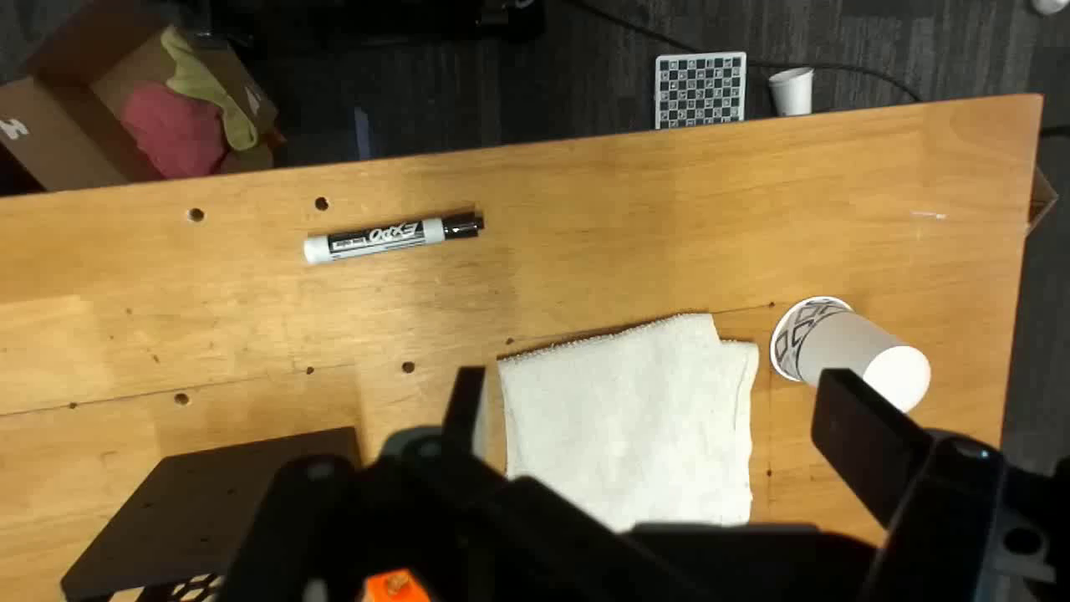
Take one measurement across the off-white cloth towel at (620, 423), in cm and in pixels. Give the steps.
Physical size ≈ 20.2 cm
Opposite edges: (506, 430), (749, 417)
Size in the image = sqrt((749 - 506)^2 + (430 - 417)^2) = 243 px
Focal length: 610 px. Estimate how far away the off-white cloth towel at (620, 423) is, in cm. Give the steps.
Distance = focal length * physical size / size in the image = 610 * 20.2 / 243 = 50.7 cm
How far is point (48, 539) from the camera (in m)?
0.446
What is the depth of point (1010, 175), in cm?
49.6
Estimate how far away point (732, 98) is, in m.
1.381
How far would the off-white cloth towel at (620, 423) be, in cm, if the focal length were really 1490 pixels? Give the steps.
Distance = focal length * physical size / size in the image = 1490 * 20.2 / 243 = 123.9 cm
